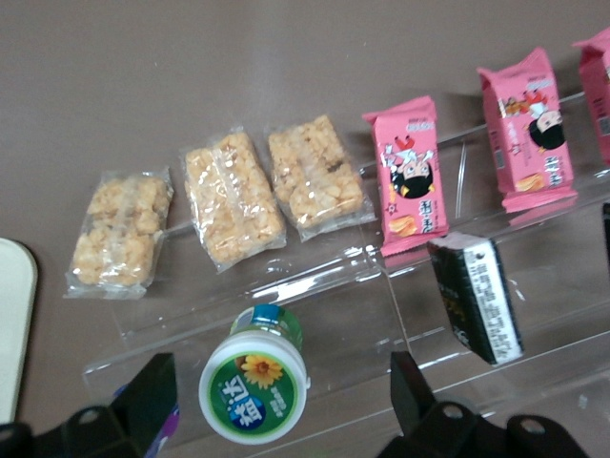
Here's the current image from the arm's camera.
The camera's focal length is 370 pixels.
Tell me the distance from the viewpoint to the spot at pixel (591, 285). [cm] Answer in a sentence. It's 35.8 cm away.
Give a pixel on the green gum, and its distance along the optical axis in cm. (252, 388), 18.4 cm
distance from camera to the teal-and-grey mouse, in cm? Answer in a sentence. I don't see any teal-and-grey mouse in this image.
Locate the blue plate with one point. I can't find the blue plate in this picture.
